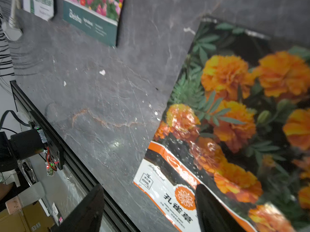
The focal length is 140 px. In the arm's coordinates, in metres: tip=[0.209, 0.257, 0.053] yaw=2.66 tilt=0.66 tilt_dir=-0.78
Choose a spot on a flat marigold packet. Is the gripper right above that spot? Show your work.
Flat marigold packet: pixel (235, 116)
Where the gripper would land: (180, 158)
Error right in the image ≈ 0.038 m
Error up in the image ≈ 0.046 m
Image right, in the arm's axes = (cos(yaw), sin(yaw)) = (cos(2.66), sin(2.66)) = (-0.886, 0.463)
Image up, in the arm's axes = (-sin(yaw), cos(yaw)) = (-0.463, -0.886)
Move = error right × image right + error up × image up = 0.038 × (-0.886, 0.463) + 0.046 × (-0.463, -0.886) = (-0.055, -0.023) m
New position = tip + move = (0.209, 0.257) + (-0.055, -0.023) = (0.154, 0.234) m
Distance to move = √((-0.055)² + (-0.023)²) = 0.060 m
Lined up (within 0.02 m)? 0.060 ≥ 0.02, so no
